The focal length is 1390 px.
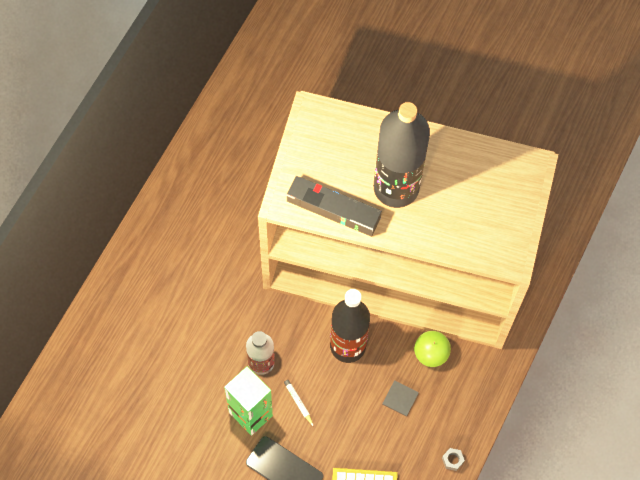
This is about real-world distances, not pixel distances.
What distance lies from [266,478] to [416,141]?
819 mm

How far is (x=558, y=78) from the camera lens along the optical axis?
316.7 cm

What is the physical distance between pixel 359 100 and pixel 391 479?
2.852 feet

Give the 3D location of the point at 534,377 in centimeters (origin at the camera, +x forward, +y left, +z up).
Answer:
(387.2, -59.7, -38.3)

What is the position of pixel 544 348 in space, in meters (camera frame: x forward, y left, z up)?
(3.905, -0.630, -0.305)

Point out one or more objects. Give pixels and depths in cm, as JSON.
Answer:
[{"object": "box", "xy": [249, 400], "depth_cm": 267.7}, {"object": "phone", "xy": [280, 463], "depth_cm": 281.3}]

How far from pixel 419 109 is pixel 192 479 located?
0.971 m

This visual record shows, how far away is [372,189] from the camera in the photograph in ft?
8.626

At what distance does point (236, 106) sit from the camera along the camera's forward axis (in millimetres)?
3130

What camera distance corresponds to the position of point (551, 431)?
3814 mm

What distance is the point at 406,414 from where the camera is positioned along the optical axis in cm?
285.7

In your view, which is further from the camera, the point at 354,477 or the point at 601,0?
the point at 601,0

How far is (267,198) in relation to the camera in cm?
261.9

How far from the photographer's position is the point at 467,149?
2664 millimetres

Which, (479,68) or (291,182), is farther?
(479,68)

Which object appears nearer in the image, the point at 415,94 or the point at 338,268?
the point at 338,268

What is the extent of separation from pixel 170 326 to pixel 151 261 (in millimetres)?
154

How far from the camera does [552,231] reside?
3.023m
